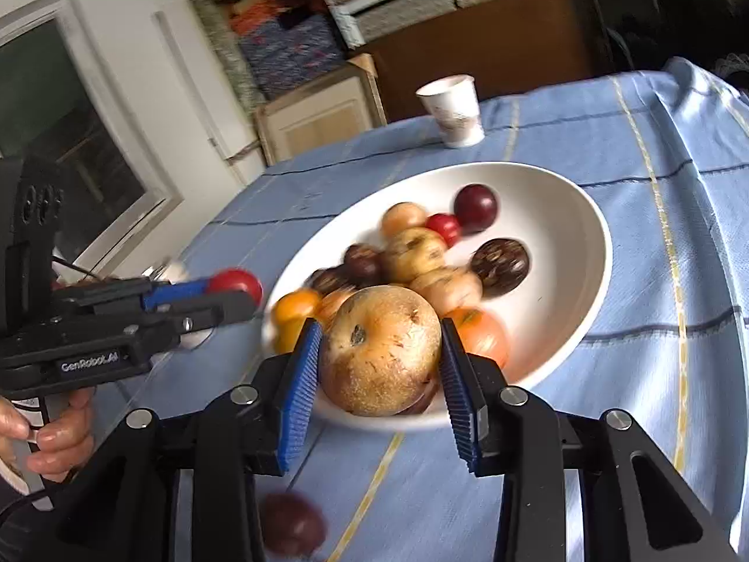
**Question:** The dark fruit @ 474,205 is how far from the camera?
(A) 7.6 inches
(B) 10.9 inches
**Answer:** (B) 10.9 inches

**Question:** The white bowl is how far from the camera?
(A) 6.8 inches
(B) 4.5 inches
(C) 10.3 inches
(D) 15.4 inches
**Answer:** (C) 10.3 inches

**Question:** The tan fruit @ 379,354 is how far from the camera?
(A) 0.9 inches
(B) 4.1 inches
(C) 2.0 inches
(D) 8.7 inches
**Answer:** (B) 4.1 inches

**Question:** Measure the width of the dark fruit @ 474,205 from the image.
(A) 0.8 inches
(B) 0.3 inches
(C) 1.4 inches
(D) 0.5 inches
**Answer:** (C) 1.4 inches

